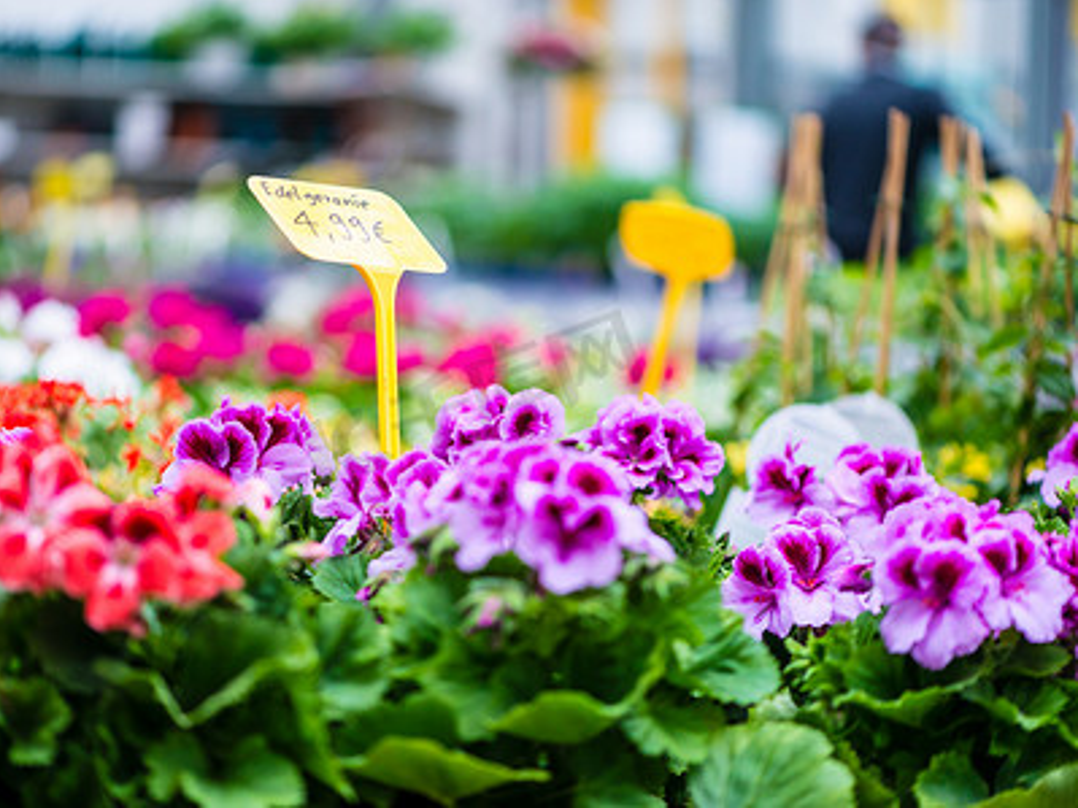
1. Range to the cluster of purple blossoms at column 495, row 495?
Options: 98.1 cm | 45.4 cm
98.1 cm
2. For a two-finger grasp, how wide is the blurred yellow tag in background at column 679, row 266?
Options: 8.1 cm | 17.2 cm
8.1 cm
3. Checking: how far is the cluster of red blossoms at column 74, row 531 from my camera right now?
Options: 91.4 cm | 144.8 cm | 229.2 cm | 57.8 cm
91.4 cm
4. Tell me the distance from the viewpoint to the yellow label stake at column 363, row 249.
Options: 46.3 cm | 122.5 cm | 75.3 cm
122.5 cm
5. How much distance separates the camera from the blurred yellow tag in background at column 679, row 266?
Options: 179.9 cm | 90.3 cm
179.9 cm
